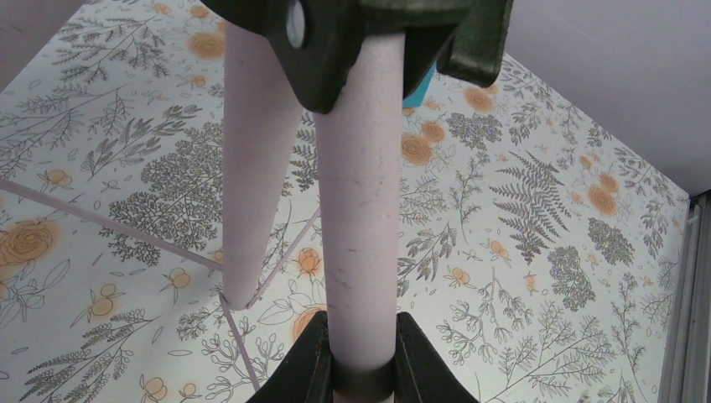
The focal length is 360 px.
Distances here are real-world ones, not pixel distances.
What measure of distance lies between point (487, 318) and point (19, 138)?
1.294ft

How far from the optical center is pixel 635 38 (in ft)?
1.64

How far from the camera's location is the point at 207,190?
11.52 inches

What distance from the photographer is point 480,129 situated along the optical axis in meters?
0.44

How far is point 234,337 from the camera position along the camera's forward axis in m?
0.24

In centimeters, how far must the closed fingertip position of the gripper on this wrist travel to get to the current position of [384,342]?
3.0

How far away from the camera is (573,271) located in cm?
37.0

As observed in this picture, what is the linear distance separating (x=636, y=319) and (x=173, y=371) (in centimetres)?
42.1

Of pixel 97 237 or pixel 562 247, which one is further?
pixel 562 247

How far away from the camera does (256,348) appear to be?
0.24 m

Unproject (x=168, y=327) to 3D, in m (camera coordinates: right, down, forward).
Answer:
(-0.123, 0.083, 0.236)

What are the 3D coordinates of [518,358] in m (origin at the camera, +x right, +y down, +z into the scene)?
(0.135, 0.132, 0.301)

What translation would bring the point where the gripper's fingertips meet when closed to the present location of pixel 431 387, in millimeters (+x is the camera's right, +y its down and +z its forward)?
(10, -4, -37)

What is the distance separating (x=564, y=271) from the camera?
0.36 meters

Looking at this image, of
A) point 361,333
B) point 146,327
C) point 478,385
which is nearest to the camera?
point 361,333

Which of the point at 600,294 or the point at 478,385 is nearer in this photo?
the point at 478,385

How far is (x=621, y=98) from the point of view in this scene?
0.55m

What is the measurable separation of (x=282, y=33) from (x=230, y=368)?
235 mm

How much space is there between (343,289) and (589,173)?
506mm

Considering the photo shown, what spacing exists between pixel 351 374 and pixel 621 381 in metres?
0.37

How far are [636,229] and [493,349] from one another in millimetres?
279

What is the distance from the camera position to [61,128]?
0.921 ft

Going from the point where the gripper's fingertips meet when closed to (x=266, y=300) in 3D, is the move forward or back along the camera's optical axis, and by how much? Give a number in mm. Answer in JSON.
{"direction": "forward", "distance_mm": 167}

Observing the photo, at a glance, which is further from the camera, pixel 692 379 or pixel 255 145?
pixel 692 379

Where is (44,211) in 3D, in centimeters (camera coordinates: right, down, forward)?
(-21.6, 0.7, 24.8)

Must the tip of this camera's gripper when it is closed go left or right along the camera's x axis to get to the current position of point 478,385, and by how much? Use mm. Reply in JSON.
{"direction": "right", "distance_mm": 92}

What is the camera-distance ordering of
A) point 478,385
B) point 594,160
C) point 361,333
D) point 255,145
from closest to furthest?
1. point 361,333
2. point 255,145
3. point 478,385
4. point 594,160
